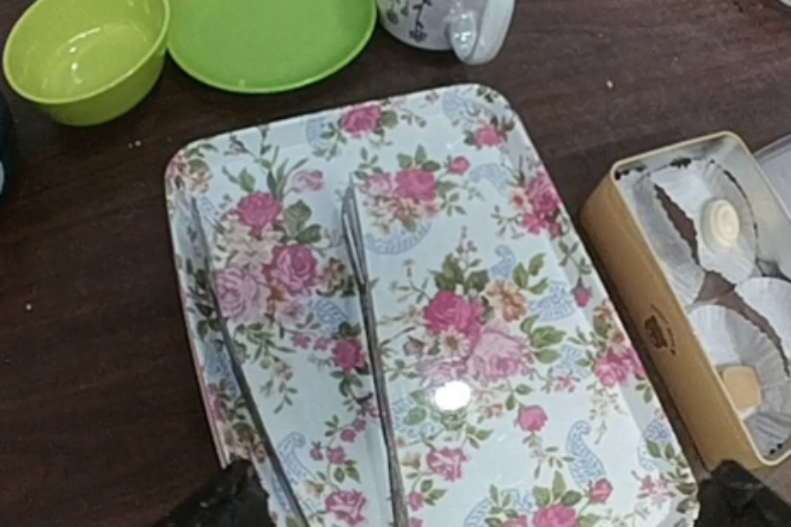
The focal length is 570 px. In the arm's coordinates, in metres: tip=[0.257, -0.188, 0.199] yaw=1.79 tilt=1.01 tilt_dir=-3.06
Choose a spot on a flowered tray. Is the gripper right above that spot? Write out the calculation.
Flowered tray: pixel (560, 486)
Spot straight below the gripper: (401, 512)
Offset right in the picture ≈ 0.080 m
Offset up in the picture ≈ 0.015 m
Picture right, in the arm's axes = (cos(yaw), sin(yaw)) = (cos(1.79), sin(1.79)) = (-0.217, 0.976)
Picture up, in the arm's axes = (-sin(yaw), cos(yaw)) = (-0.976, -0.217)
Move = offset right × picture right + offset up × picture up = 0.080 × (-0.217, 0.976) + 0.015 × (-0.976, -0.217) = (-0.032, 0.075) m
Goal = tip + move = (0.257, -0.188) + (-0.032, 0.075) = (0.225, -0.113) m
Distance to move = √((-0.032)² + 0.075²) = 0.082 m
Lined up (within 0.02 m)? 0.082 ≥ 0.02, so no
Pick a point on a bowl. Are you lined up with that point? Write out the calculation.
Bowl: pixel (82, 57)
Spot straight below the gripper: (401, 512)
Offset right in the picture ≈ -0.243 m
Offset up in the picture ≈ 0.244 m
Picture right, in the arm's axes = (cos(yaw), sin(yaw)) = (cos(1.79), sin(1.79)) = (-0.217, 0.976)
Picture up, in the arm's axes = (-sin(yaw), cos(yaw)) = (-0.976, -0.217)
Move = offset right × picture right + offset up × picture up = -0.243 × (-0.217, 0.976) + 0.244 × (-0.976, -0.217) = (-0.185, -0.290) m
Goal = tip + move = (0.257, -0.188) + (-0.185, -0.290) = (0.072, -0.478) m
Distance to move = √((-0.185)² + (-0.290)²) = 0.344 m
Lined up (within 0.02 m)? 0.344 ≥ 0.02, so no
